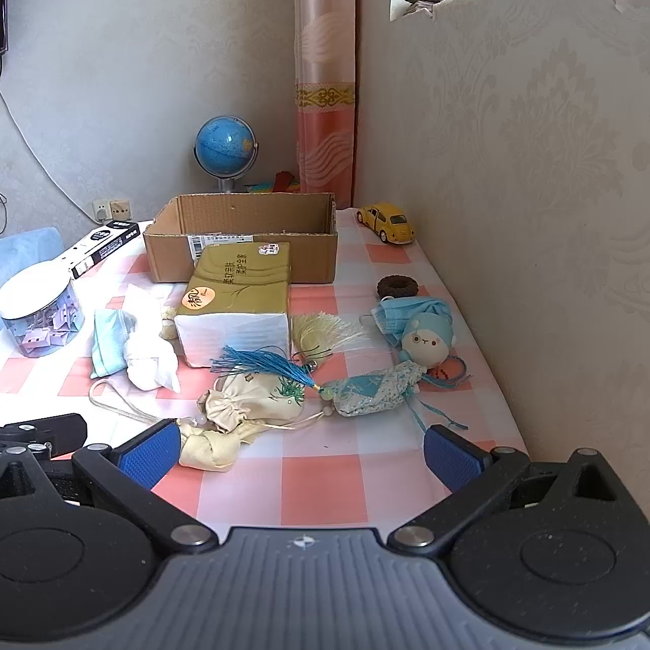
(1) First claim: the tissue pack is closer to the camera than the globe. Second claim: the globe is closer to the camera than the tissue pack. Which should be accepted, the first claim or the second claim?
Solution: The first claim.
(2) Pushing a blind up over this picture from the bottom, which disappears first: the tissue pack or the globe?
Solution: The tissue pack.
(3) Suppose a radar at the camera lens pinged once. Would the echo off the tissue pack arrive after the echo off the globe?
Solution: No.
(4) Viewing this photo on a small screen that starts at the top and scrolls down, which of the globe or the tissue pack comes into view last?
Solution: The tissue pack.
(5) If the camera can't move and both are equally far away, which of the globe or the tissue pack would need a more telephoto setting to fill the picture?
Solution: The tissue pack.
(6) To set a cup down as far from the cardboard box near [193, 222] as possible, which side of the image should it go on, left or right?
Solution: Right.
